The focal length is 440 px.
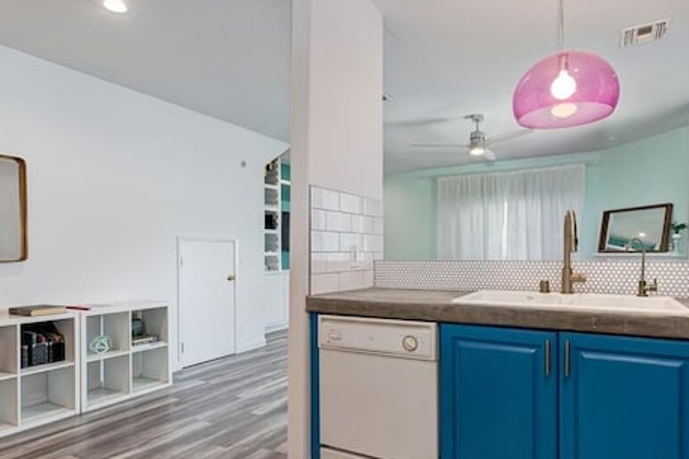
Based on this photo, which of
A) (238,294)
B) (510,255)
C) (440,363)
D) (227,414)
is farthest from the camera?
(238,294)

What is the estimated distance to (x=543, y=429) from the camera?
1477 mm

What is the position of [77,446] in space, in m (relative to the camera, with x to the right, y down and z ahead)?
(-1.56, 1.28, 2.60)

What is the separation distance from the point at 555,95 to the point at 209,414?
2887 millimetres

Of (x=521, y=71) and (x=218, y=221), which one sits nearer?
(x=521, y=71)

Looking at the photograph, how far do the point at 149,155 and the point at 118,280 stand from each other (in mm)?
1138

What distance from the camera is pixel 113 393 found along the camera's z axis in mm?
3474

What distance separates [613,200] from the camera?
11.1 ft

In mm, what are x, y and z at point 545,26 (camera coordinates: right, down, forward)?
(1258, -1256, 2718)

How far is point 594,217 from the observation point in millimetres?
3220

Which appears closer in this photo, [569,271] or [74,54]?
[569,271]

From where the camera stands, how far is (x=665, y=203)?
2755 millimetres

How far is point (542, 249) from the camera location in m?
3.87

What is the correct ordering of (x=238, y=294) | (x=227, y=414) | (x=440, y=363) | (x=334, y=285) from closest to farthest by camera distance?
(x=440, y=363) → (x=334, y=285) → (x=227, y=414) → (x=238, y=294)

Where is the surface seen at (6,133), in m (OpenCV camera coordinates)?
(-2.29, -0.64, 3.20)

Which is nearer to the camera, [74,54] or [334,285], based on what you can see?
[334,285]

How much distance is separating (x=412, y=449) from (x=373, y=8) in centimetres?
235

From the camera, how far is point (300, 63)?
85.1 inches

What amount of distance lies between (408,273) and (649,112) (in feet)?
9.74

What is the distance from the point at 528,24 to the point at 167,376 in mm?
3775

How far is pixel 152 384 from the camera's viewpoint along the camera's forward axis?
3.67 meters

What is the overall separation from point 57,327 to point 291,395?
211 centimetres

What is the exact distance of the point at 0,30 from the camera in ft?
9.79
